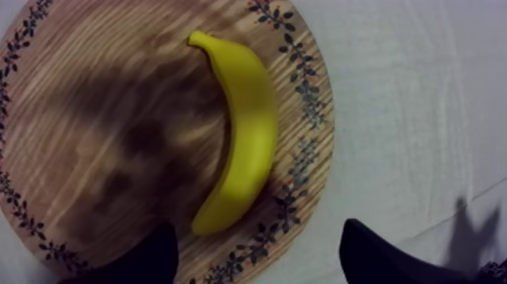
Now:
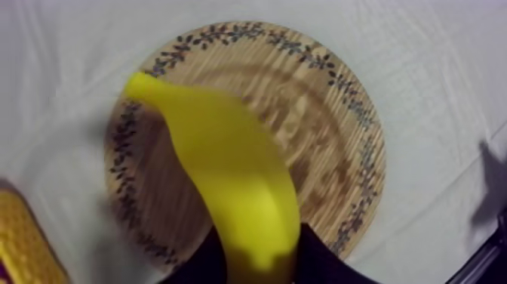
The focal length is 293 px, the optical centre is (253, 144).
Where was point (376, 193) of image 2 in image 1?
[298, 221]
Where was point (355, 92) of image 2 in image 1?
[313, 73]
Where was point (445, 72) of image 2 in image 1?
[442, 97]
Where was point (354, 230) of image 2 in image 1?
[251, 261]
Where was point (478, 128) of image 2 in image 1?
[462, 179]
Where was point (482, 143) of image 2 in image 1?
[460, 201]
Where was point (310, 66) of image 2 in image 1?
[261, 20]
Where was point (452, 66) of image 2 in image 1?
[452, 93]
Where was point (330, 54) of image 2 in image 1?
[294, 13]
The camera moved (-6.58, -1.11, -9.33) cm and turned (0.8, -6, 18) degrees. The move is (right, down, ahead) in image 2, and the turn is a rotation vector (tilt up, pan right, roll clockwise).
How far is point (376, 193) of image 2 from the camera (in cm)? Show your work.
Same point in image 1: (298, 221)
Lens distortion: too large to triangulate
Depth by eye ≈ 32.7 cm
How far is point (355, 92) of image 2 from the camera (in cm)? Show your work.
Same point in image 1: (313, 73)
Lens distortion: too large to triangulate
Depth by eye ≈ 31.8 cm
